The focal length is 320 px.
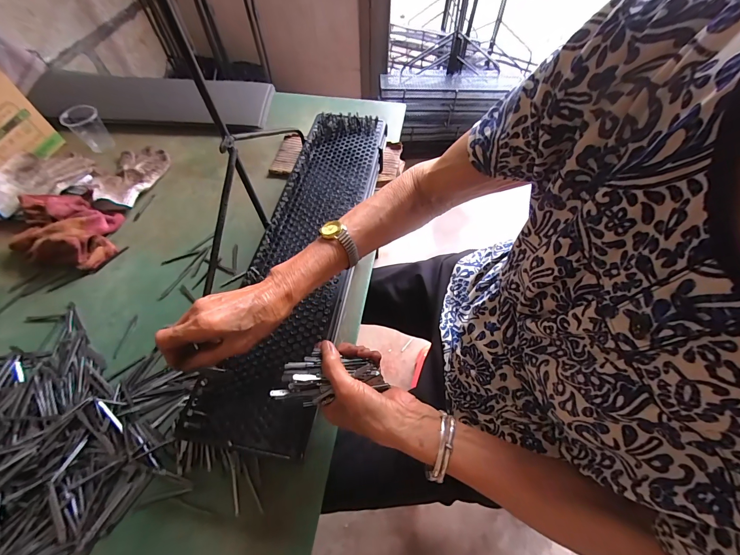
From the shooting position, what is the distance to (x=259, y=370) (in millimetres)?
394

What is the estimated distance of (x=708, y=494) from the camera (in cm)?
18.1

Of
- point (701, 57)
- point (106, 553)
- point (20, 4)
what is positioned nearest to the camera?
point (701, 57)

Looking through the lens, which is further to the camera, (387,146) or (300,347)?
(387,146)

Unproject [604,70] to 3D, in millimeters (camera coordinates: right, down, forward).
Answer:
(149, -131, 201)

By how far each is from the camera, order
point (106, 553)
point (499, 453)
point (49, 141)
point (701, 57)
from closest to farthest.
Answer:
point (701, 57), point (499, 453), point (106, 553), point (49, 141)

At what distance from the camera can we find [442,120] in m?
1.409

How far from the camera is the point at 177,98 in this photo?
0.822 m

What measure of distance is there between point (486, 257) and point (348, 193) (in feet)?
0.854

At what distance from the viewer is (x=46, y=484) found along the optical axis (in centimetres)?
37.1

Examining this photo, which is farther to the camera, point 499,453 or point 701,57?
point 499,453

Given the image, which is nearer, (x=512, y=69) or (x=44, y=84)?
(x=44, y=84)

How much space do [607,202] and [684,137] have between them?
50 mm

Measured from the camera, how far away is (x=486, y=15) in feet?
4.546

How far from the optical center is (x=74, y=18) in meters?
1.033

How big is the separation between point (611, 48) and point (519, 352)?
0.277 metres

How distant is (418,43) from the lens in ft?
5.629

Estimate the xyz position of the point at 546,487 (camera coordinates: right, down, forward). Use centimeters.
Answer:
(15.2, 18.1, 27.3)

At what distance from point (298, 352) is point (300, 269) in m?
0.119

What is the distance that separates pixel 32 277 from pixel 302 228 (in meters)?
0.477

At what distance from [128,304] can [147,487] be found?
27.5 cm

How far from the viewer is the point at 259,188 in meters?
0.658

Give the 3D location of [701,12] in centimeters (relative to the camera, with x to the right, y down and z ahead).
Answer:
(17.0, -13.6, 16.3)
